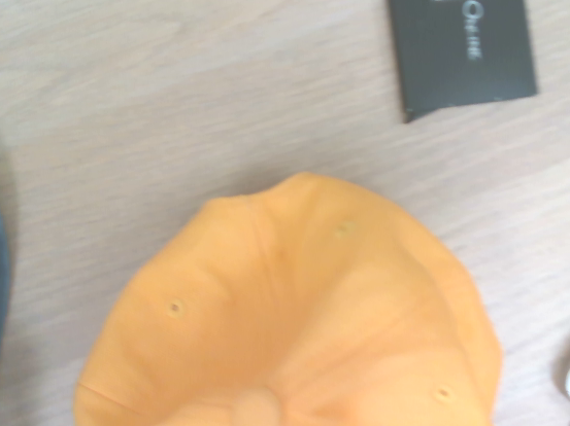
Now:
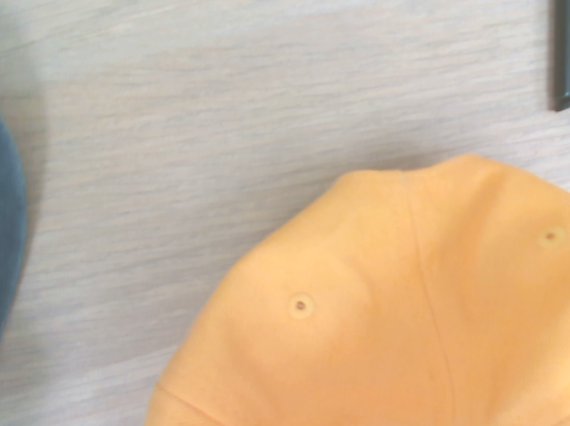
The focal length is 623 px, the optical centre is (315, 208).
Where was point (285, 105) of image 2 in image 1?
[192, 143]
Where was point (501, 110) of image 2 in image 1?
[363, 127]
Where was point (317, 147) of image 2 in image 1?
[222, 172]
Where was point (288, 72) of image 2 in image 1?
[191, 118]
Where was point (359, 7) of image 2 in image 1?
[240, 61]
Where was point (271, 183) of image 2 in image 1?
[189, 204]
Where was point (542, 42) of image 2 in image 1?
[389, 70]
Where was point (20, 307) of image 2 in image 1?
[12, 317]
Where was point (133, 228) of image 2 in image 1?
[88, 250]
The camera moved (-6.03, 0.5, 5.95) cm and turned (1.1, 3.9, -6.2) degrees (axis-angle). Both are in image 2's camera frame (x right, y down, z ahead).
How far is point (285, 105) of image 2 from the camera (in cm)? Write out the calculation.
Same point in image 1: (192, 143)
Lens distortion: small
With the camera's turn undone = (192, 143) rotated by (-1.1, -3.9, 6.2) degrees = (155, 139)
Disparity in x = 155 - 285 = -130 px
Pixels from centre = 155 - 315 = -160 px
Depth = (focal length * move right - pixels from centre * move ahead) / disparity = (623 * (-6.03) - (-160) * 5.95) / (-130) = (-3756.69 - (-952)) / (-130) = -2804.69 / (-130) = 21.6 cm
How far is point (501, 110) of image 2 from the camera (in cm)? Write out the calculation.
Same point in image 1: (363, 127)
Lens distortion: small
With the camera's turn undone = (363, 127) rotated by (-1.1, -3.9, 6.2) degrees = (328, 143)
Disparity in x = 328 - 501 = -173 px
Pixels from centre = 328 - 315 = 13 px
Depth = (focal length * move right - pixels from centre * move ahead) / disparity = (623 * (-6.03) - 13 * 5.95) / (-173) = (-3756.69 - 77.35) / (-173) = -3834.04 / (-173) = 22.2 cm
